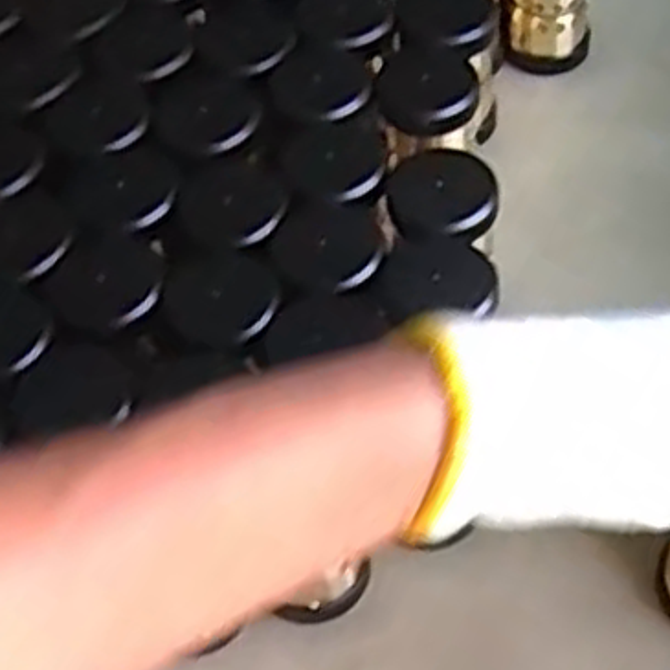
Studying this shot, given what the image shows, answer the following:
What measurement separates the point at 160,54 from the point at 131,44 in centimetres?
1.6

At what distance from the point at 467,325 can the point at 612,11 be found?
36.4 cm

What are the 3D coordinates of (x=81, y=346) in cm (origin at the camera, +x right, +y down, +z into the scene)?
(-9.5, 0.4, 46.3)

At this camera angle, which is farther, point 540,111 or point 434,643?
point 540,111

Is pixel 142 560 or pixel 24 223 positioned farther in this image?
pixel 24 223

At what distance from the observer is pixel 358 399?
31.2 centimetres

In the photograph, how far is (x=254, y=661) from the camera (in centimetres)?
45.8

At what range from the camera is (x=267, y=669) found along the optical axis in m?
0.46

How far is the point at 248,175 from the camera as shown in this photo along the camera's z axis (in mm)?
505

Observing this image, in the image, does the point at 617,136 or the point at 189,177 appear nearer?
the point at 189,177

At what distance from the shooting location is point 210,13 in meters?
0.56

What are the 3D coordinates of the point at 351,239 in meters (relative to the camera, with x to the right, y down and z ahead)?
(0.007, -0.038, 0.479)

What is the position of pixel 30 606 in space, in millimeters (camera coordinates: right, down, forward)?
(-74, 66, 297)

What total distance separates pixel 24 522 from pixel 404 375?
10.2 centimetres

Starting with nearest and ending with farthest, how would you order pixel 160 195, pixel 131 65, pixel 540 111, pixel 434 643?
pixel 434 643
pixel 160 195
pixel 131 65
pixel 540 111

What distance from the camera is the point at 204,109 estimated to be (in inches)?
20.77

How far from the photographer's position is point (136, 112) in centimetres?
53.2

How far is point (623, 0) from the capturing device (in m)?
0.64

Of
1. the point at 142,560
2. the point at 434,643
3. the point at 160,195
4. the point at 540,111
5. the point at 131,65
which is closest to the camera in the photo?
the point at 142,560

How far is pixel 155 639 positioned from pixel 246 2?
342mm

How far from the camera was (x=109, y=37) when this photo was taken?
56.2 centimetres

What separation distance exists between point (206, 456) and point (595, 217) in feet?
1.02

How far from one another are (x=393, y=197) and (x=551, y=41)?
0.571ft
